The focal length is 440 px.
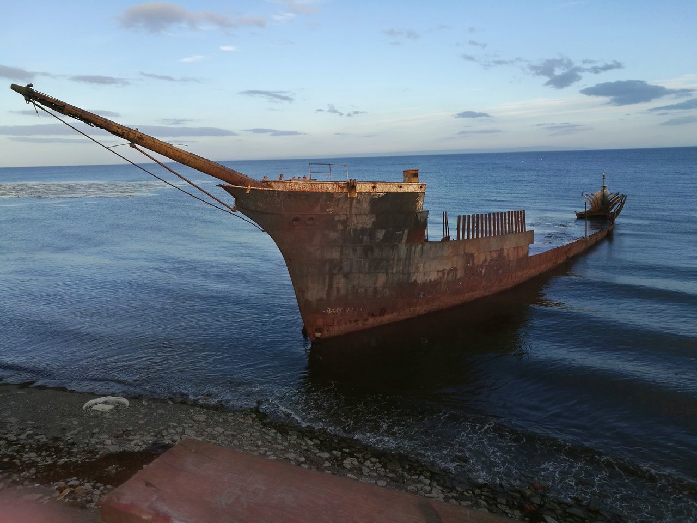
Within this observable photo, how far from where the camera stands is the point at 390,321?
19.6m

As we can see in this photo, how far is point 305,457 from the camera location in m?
10.9

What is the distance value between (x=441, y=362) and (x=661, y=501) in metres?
7.92

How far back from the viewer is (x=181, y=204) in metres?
79.1

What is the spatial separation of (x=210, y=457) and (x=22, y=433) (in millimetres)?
11776

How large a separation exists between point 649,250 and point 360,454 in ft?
107

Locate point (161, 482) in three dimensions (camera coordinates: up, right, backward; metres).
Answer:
(-1.52, -1.29, -3.03)

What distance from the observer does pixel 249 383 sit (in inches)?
595

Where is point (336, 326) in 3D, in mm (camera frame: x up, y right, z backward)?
(-2743, -493, -18516)

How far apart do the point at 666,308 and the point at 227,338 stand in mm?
21020

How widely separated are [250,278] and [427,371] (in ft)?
50.2

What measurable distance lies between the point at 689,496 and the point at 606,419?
10.5 feet

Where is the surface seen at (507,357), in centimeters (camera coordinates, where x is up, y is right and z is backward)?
(-379, 627, -1734)

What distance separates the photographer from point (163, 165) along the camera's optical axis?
15125 mm

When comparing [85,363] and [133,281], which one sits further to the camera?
[133,281]

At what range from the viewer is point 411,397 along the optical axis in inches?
567

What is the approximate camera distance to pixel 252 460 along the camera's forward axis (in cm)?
329

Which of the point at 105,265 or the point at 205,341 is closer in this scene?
the point at 205,341

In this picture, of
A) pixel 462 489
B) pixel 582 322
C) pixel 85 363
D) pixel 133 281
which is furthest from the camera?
pixel 133 281

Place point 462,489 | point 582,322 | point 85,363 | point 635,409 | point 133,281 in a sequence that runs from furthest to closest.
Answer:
point 133,281 > point 582,322 > point 85,363 > point 635,409 > point 462,489

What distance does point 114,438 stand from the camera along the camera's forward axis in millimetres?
11445

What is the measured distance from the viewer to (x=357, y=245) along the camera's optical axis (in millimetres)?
17875
